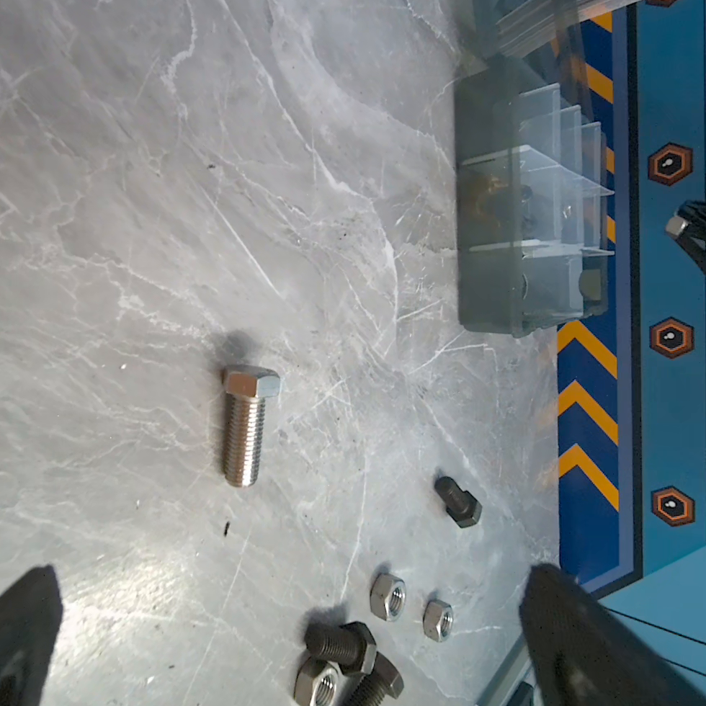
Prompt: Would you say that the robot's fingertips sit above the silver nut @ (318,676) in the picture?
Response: Yes

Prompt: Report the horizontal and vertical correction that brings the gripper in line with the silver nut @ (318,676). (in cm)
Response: Right 1.5 cm and down 19.1 cm

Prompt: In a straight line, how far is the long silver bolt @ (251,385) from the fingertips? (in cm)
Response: Approximately 12.1 cm

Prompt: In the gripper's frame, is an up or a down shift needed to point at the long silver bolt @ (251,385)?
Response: Down

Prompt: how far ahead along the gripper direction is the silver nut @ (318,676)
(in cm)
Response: Approximately 9.2 cm

